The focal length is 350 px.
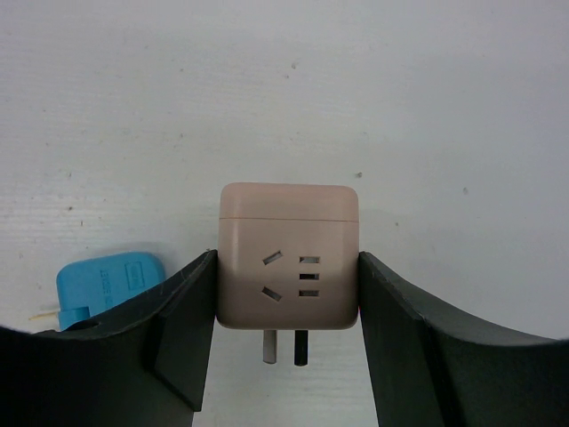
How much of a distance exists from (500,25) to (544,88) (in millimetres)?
56

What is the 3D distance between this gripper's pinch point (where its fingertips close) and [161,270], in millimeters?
88

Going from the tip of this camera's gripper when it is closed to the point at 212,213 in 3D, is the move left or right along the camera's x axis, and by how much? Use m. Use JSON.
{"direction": "left", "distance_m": 0.047}

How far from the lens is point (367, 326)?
12.6cm

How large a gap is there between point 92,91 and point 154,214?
0.08 metres

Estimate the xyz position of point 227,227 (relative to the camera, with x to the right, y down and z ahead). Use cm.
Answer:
(-2.5, 0.3, 13.4)

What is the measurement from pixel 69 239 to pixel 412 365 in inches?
7.95

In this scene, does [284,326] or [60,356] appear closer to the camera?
[60,356]

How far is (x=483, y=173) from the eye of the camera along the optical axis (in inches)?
9.48

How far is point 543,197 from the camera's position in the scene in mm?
246

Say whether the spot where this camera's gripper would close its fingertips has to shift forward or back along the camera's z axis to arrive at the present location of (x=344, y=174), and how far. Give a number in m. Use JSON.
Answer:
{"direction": "forward", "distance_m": 0.078}

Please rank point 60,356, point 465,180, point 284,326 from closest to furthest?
point 60,356 < point 284,326 < point 465,180

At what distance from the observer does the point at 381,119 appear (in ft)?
0.77

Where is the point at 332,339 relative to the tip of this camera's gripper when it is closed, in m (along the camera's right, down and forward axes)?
(0.027, 0.058, 0.071)

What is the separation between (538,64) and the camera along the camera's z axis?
252 millimetres

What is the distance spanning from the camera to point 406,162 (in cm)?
23.4

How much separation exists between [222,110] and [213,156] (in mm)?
30

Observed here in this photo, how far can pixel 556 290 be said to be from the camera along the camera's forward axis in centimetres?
24.3

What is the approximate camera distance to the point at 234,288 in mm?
131

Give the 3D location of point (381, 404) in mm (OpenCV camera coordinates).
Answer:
(28, 57, 107)

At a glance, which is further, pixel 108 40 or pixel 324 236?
pixel 108 40

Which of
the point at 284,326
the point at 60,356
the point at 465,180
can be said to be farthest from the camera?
the point at 465,180

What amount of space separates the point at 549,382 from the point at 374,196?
0.634ft

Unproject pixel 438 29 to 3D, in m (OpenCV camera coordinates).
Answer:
(0.103, -0.133, 0.243)

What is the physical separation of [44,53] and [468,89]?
0.28 metres

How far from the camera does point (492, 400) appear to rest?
0.05m

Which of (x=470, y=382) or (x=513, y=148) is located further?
(x=513, y=148)
